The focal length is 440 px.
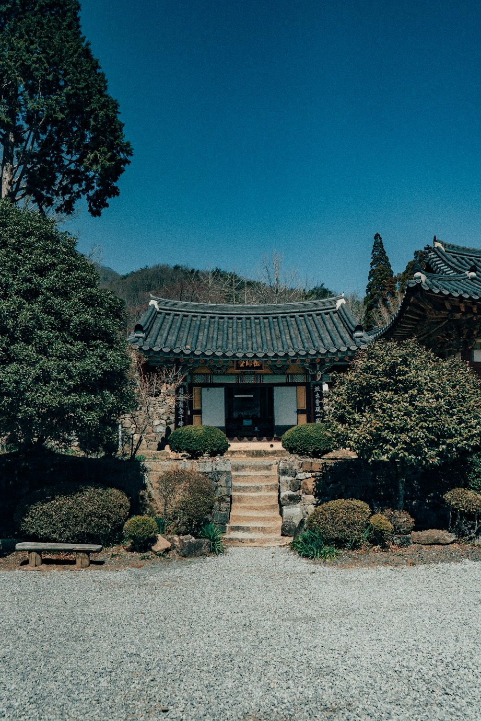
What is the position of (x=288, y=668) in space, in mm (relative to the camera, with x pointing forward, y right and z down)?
(5103, 564, 3609)

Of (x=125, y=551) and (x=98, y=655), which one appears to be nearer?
(x=98, y=655)

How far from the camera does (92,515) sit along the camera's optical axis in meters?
9.31

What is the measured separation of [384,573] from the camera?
322 inches

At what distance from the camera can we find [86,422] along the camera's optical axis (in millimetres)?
9039

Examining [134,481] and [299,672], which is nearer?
[299,672]

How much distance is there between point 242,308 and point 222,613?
14.4 meters

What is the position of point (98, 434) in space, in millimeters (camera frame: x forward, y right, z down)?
(9663, -3126, 1641)

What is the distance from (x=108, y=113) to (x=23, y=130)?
291 cm

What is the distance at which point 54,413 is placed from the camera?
8937mm

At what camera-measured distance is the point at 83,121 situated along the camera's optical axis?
1540cm

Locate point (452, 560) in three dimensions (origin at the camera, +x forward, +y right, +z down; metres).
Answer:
(8.64, 4.22, 3.99)

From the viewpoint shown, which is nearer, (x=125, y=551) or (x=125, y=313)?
(x=125, y=551)

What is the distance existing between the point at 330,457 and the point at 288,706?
8920mm

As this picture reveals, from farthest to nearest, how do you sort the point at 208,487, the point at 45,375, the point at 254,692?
the point at 208,487 → the point at 45,375 → the point at 254,692

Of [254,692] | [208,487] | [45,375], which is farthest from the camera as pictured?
[208,487]

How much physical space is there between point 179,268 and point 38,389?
168ft

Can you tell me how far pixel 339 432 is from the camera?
971 centimetres

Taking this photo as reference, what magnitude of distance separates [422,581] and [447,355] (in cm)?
718

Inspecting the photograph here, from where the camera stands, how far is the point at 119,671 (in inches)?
200

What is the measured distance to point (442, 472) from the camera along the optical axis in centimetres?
1011

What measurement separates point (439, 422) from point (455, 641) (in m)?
4.43

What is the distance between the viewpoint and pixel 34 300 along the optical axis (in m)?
9.07
